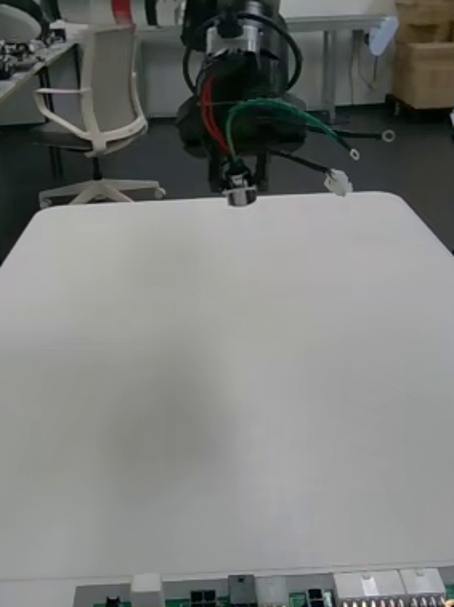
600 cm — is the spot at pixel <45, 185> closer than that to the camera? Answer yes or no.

yes

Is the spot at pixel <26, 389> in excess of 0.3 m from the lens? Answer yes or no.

yes

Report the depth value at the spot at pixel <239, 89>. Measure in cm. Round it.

55 cm

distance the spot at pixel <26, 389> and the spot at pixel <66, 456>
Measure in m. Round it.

0.13 m

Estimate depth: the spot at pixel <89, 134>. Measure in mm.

2987 mm

